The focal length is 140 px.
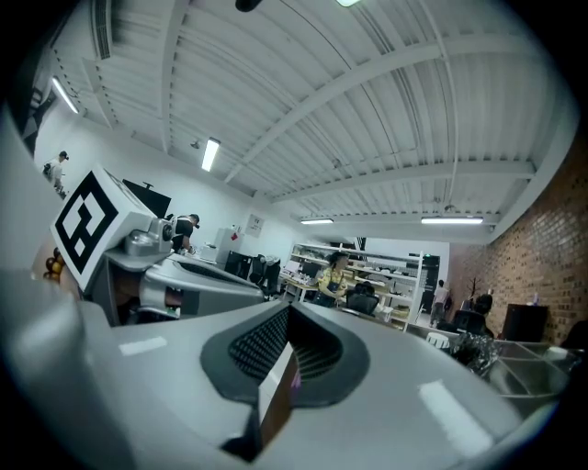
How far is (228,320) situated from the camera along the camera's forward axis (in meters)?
0.069

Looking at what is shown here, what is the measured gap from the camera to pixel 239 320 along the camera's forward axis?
0.071 meters

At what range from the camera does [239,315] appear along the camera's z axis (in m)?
0.077

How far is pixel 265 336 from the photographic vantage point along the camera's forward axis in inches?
2.97

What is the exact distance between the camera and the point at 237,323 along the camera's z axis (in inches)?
2.69

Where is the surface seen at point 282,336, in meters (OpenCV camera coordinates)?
(-0.010, 0.088, 0.093)

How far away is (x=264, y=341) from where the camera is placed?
7.3 cm

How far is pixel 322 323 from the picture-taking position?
7.7 centimetres

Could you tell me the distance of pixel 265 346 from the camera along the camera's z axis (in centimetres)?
7.4

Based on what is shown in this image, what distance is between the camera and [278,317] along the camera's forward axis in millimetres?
91
